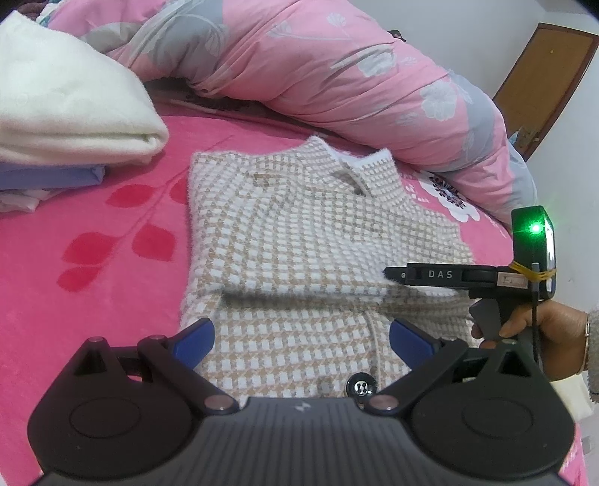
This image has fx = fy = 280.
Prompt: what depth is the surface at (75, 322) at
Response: 17.2 centimetres

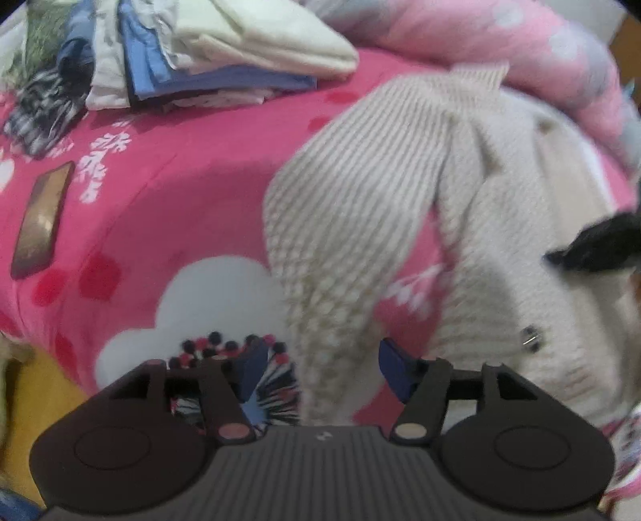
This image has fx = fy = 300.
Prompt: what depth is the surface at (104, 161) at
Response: 30.2 centimetres

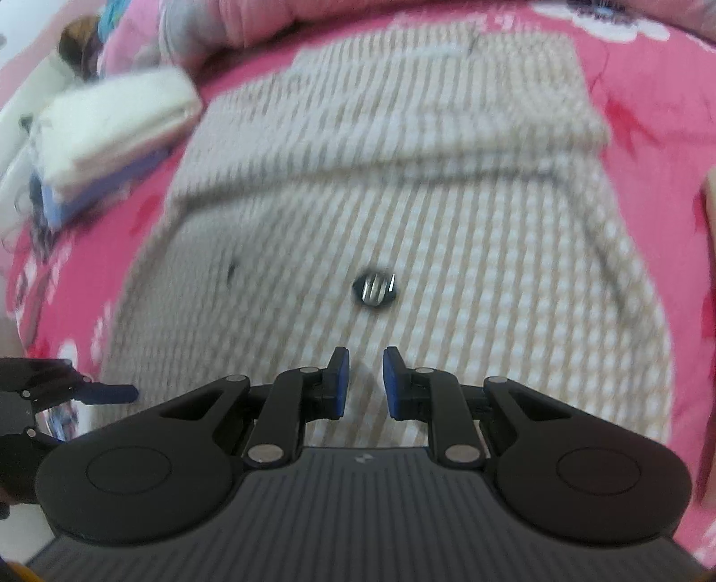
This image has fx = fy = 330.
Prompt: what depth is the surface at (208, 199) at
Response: 30.1 centimetres

